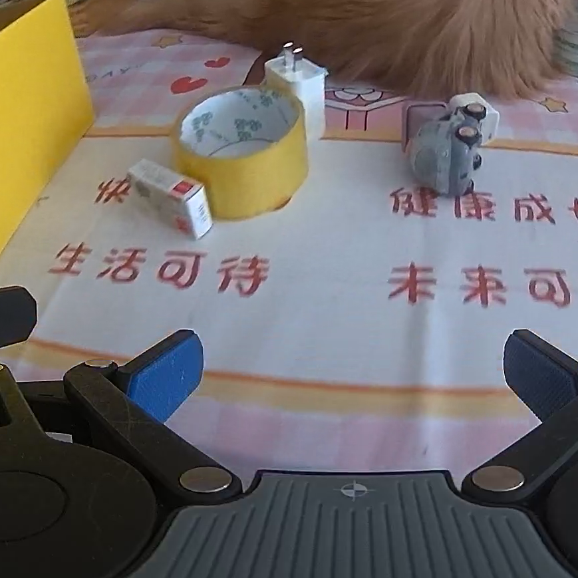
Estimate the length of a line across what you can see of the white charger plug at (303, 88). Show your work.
Physical size ≈ 5.7 cm
Edges: (280, 53), (325, 122)
Size in pixels = √((325 - 280)² + (122 - 53)²) = 82 px
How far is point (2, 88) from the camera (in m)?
0.251
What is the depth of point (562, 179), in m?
0.313
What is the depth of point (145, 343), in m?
0.221
